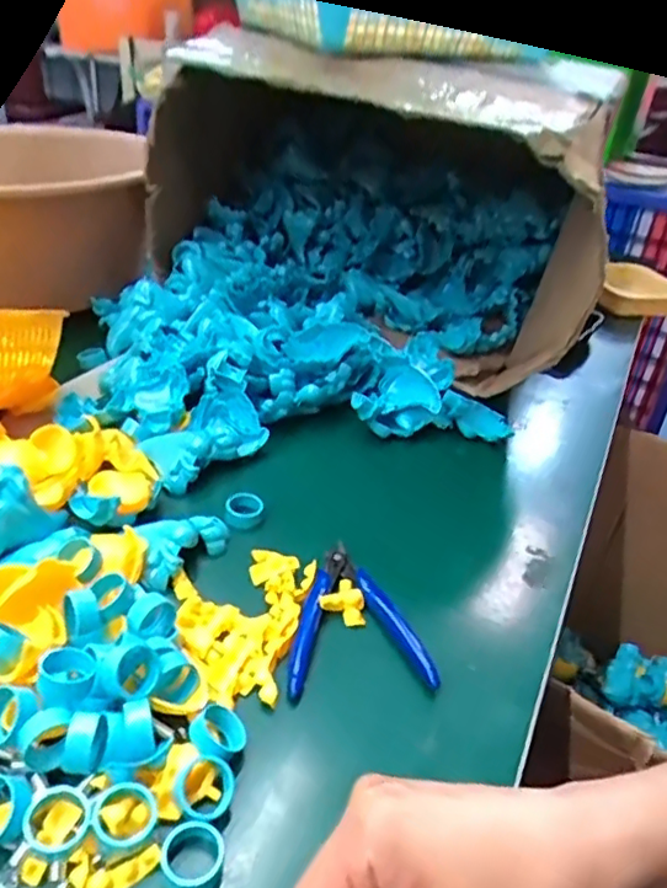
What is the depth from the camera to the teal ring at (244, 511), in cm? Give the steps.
Edge pixels: (224, 511), (264, 511)
Real size across the line of sight ≈ 2.7 cm
Apparent size = 264 - 224 = 40 px
Focal length ≈ 690 px
Distance from the camera = focal length × real size / apparent size = 690 × 2.7 / 40 = 46.6 cm
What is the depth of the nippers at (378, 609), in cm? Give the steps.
Edge pixels: (335, 548), (436, 691)
Real size across the line of sight ≈ 10.3 cm
Apparent size = √((436 - 335)² + (691 - 548)²) = 175 px
Distance from the camera = focal length × real size / apparent size = 690 × 10.3 / 175 = 40.6 cm
